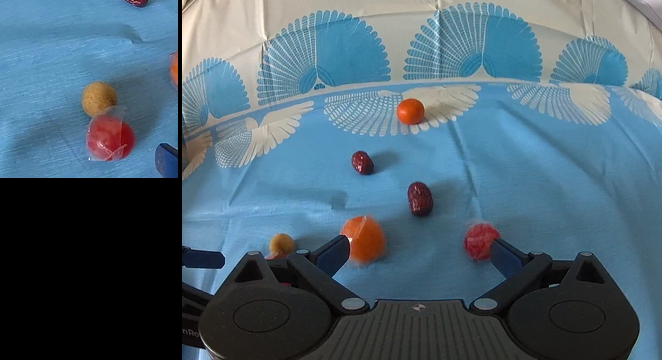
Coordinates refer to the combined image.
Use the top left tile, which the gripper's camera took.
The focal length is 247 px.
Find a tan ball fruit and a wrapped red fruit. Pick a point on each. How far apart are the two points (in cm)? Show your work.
Tan ball fruit: at (99, 98), depth ≈ 16.6 cm
Wrapped red fruit: at (109, 138), depth ≈ 14.9 cm
Gap across the image ≈ 2.5 cm
Depth gap = 16.6 - 14.9 = 1.7 cm
Total distance = √(gap across the image² + depth gap²) = √(2.5² + 1.7²) = 3.0 cm
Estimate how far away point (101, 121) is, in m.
0.156
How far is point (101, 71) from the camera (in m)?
0.197
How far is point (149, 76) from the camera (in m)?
0.199
